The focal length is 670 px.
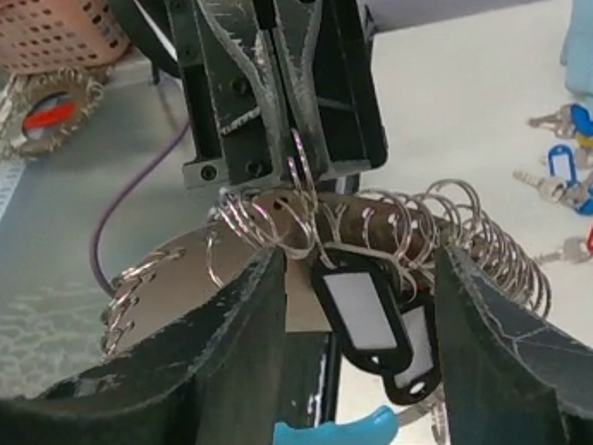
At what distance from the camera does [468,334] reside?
98mm

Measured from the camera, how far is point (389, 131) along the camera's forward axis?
2.348ft

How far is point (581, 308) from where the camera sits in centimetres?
52.6

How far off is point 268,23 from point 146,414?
0.198 m

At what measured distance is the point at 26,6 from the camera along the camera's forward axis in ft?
2.954

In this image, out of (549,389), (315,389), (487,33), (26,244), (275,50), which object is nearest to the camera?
(549,389)

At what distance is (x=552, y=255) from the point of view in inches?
22.11

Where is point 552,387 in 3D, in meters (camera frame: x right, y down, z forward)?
(0.028, 0.018, 0.072)

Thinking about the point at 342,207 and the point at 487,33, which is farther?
the point at 487,33

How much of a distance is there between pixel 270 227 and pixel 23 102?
93.5cm

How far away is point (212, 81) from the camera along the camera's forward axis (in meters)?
0.237

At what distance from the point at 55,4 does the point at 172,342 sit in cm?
91.1

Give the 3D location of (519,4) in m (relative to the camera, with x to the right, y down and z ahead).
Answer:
(0.282, -0.276, 0.809)

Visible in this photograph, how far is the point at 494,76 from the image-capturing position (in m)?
0.699

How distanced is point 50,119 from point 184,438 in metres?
0.970

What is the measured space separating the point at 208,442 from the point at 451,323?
0.056 m

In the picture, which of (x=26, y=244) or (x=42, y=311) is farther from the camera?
(x=26, y=244)

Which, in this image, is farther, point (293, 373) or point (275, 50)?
point (293, 373)

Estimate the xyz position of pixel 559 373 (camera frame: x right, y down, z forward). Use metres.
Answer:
(0.031, 0.018, 0.077)

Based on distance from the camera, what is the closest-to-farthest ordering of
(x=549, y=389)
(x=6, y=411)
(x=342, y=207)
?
(x=6, y=411) → (x=549, y=389) → (x=342, y=207)

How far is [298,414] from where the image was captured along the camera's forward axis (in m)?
0.575

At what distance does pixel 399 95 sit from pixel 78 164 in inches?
16.82

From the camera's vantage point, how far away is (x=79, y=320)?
2.408 feet
